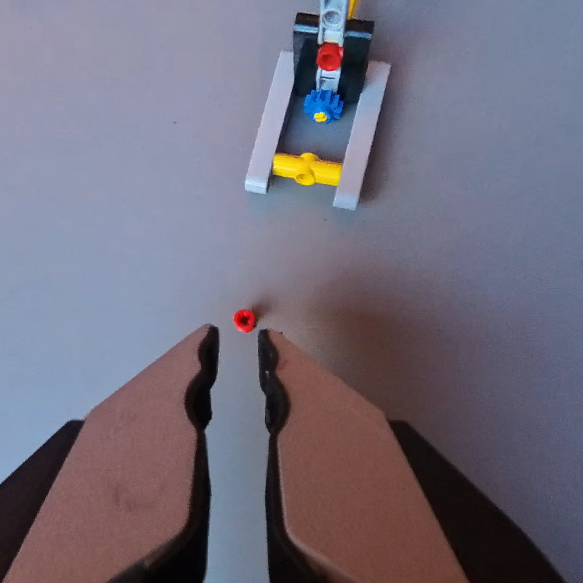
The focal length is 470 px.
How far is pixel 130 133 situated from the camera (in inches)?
7.53

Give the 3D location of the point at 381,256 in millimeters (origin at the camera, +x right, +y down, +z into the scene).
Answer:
(31, -10, 181)

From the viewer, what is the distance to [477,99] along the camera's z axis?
0.197 metres

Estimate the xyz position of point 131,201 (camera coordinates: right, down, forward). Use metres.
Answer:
(-0.063, -0.033, 0.184)

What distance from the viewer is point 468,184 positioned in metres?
0.189

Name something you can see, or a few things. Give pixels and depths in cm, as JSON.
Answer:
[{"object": "grey table", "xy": [45, 180], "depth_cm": 18.5}, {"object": "small red bush", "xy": [244, 319], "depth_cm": 17.0}]

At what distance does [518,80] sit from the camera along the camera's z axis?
0.652 ft

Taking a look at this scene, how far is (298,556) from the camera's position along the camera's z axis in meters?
0.064

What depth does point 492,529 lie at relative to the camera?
0.071 metres

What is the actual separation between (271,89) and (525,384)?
139mm

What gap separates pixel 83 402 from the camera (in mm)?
164

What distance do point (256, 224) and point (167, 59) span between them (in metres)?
0.076

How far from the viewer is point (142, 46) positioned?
0.657ft
